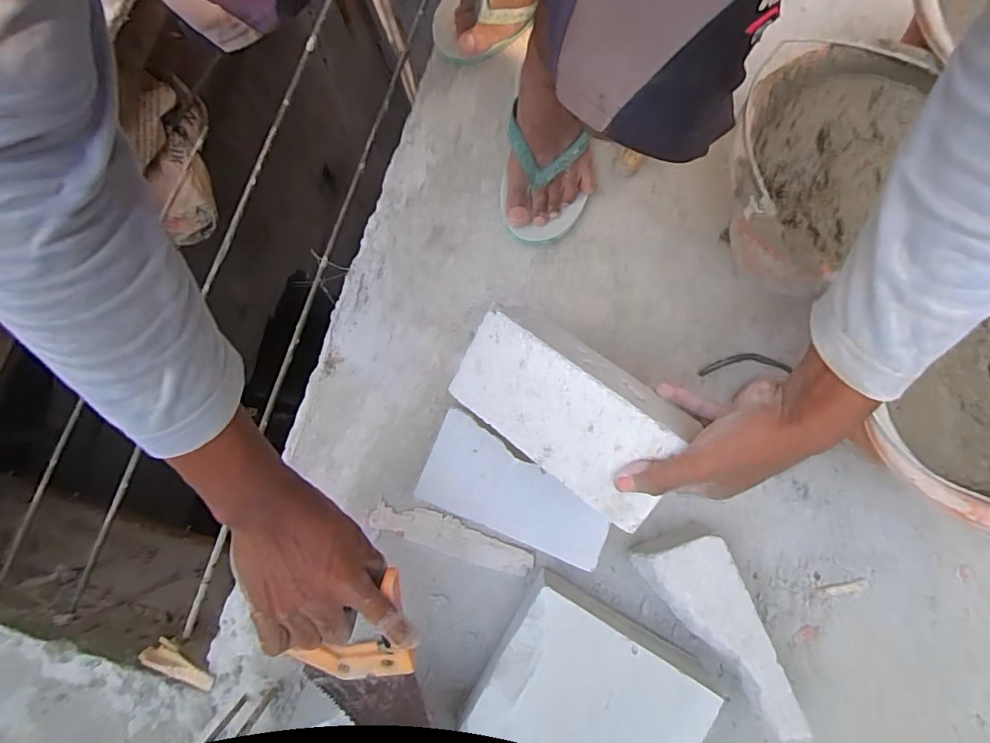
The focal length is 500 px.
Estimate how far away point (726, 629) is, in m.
0.480
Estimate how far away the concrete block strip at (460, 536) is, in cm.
57.8
